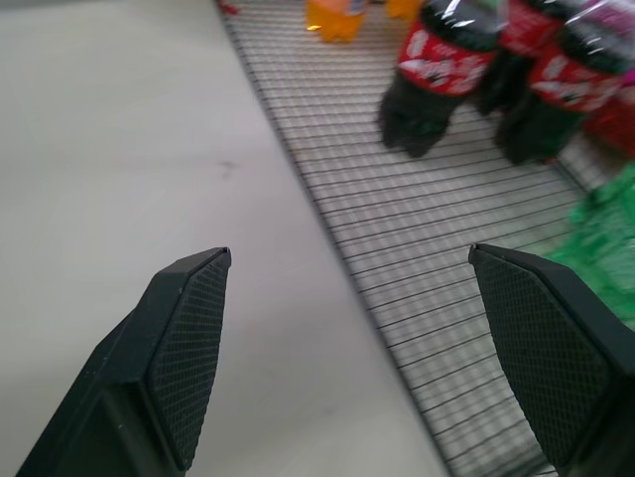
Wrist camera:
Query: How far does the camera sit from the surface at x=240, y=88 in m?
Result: about 0.335 m
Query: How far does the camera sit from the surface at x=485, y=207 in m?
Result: about 0.321 m
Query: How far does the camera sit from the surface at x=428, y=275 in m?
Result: about 0.266 m
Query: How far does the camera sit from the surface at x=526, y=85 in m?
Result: about 0.320 m
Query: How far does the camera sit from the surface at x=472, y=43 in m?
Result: about 0.256 m
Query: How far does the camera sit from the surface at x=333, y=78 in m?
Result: about 0.380 m
